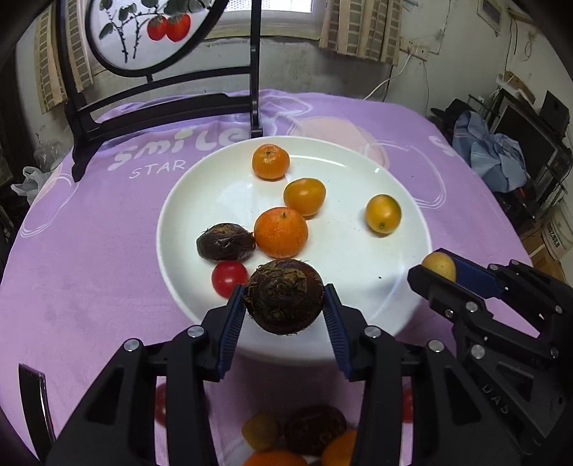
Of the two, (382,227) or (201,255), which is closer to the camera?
(201,255)

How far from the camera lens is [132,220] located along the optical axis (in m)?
0.206

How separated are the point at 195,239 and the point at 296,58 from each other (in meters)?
0.916

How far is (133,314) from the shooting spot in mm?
151

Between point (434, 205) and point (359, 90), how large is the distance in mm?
889

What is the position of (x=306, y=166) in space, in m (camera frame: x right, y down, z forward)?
(0.028, -0.085, 0.261)

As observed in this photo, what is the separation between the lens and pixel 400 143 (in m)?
0.323

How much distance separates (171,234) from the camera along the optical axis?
172 mm

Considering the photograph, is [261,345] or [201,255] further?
[201,255]

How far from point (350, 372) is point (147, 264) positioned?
193 mm

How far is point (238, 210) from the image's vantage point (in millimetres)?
220

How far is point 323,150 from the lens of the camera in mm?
263

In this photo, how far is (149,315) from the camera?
153mm

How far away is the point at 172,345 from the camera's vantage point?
0.067 m

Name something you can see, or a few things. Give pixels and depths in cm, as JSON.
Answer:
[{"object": "dark brown rough fruit", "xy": [284, 296], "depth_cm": 10.5}, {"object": "cherry tomato", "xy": [229, 278], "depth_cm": 14.9}, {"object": "white plate", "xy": [358, 172], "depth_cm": 25.1}]

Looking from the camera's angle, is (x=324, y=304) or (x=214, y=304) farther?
(x=214, y=304)

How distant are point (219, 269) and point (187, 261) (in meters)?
0.038

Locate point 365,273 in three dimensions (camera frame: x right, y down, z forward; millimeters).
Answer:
(73, 33, 186)
